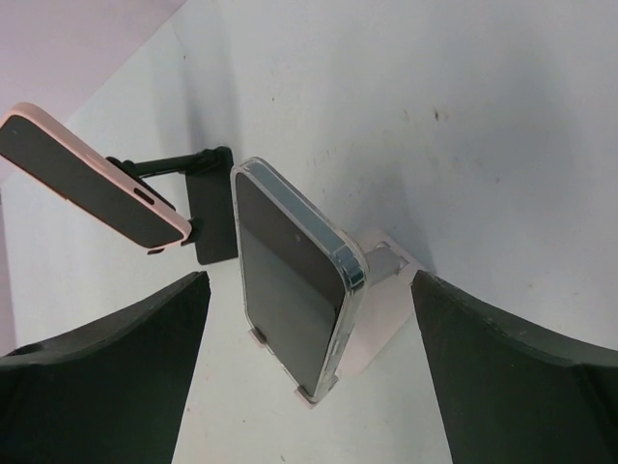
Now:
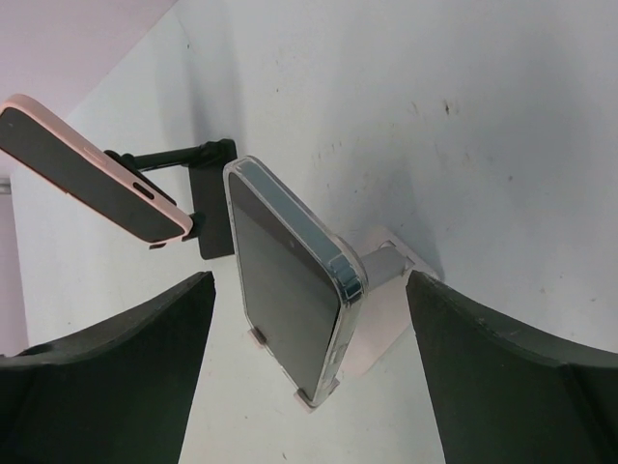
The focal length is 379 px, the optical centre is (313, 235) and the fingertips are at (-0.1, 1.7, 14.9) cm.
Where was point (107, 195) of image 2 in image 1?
[107, 201]
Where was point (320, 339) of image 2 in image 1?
[321, 333]
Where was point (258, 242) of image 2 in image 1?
[262, 241]
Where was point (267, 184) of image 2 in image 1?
[274, 182]
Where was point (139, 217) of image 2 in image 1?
[138, 223]
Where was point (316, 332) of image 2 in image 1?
[317, 326]
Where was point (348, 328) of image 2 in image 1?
[350, 317]
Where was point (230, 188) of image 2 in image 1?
[237, 187]
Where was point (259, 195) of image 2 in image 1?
[267, 192]
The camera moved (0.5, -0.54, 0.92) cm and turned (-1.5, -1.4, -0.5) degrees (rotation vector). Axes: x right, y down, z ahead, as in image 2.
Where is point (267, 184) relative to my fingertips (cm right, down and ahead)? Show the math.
Match in image 1: (274, 182)
Lens distortion: small
Corrected for the turn = (274, 182) rotated by (1.5, 1.4, 0.5) degrees = (284, 172)
Parallax in x = 284 - 267 = 17 px
Pixels from centre = 284 - 313 = -29 px
Depth = (focal length * move right - pixels from centre * move ahead) / parallax = (379 * 0.5 - (-29) * 0.92) / 17 = (189.5 - (-26.68)) / 17 = 216.18 / 17 = 12.7 cm
Right of the camera = (x - centre x) * depth / focal length = (267 - 313) * 12.7 / 379 = -1.5 cm
Down from the camera = (y - centre y) * depth / focal length = (184 - 235) * 12.7 / 379 = -1.7 cm
From the fingertips = (right, down, depth) - fingertips = (-1.5, -1.7, 12.7) - (-0.1, 1.7, 14.9) = (-1.4, -3.4, -2.2) cm
Between the fingers? no
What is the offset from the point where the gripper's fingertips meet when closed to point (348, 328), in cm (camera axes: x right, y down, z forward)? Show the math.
Match in image 1: (350, 317)
Lens distortion: small
Corrected for the turn = (350, 317) rotated by (1.5, 1.4, 0.5) degrees = (358, 307)
Parallax in y = 307 - 328 = -21 px
Pixels from centre = 307 - 235 = 72 px
Depth = (focal length * move down - pixels from centre * move ahead) / parallax = (379 * (-0.54) - 72 * 0.92) / (-21) = (-204.66 - 66.24) / (-21) = -270.9 / (-21) = 12.9 cm
Right of the camera = (x - centre x) * depth / focal length = (348 - 313) * 12.9 / 379 = 1.2 cm
Down from the camera = (y - centre y) * depth / focal length = (328 - 235) * 12.9 / 379 = 3.2 cm
From the fingertips = (right, down, depth) - fingertips = (1.2, 3.2, 12.9) - (-0.1, 1.7, 14.9) = (1.3, 1.5, -2.0) cm
Between the fingers? yes
